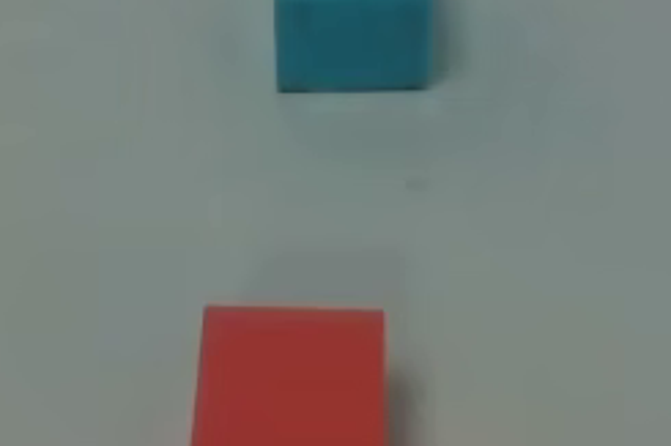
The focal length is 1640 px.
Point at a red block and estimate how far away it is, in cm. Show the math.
Location: (288, 444)
Opposite edges: (193, 429), (385, 433)
Size in pixels = √((385 − 193)² + (433 − 429)²) = 192 px
Real size ≈ 3.8 cm
Distance from the camera = focal length × real size / size in pixels = 1640 × 3.8 / 192 = 32.5 cm
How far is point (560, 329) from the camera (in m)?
0.37
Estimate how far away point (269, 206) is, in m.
0.40
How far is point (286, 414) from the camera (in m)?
0.33
